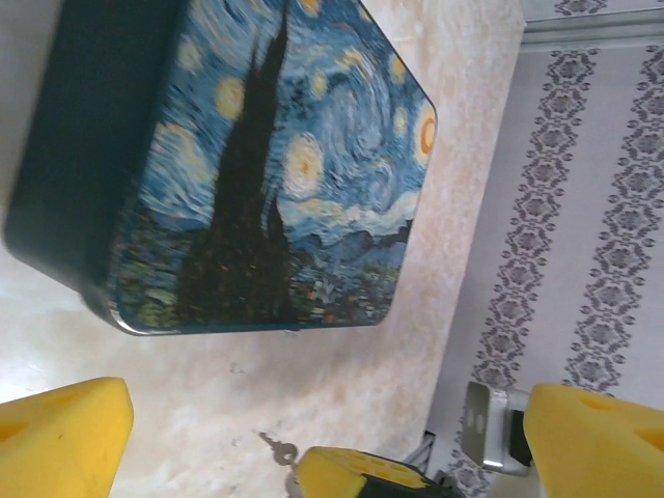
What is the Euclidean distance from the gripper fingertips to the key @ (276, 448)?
0.25 m
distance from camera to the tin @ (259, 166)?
0.13 m
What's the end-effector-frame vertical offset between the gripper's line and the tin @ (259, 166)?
Up 0.04 m
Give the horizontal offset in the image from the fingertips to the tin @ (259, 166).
Left 0.02 m
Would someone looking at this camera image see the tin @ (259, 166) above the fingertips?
Yes
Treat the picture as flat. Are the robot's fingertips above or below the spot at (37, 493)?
Above
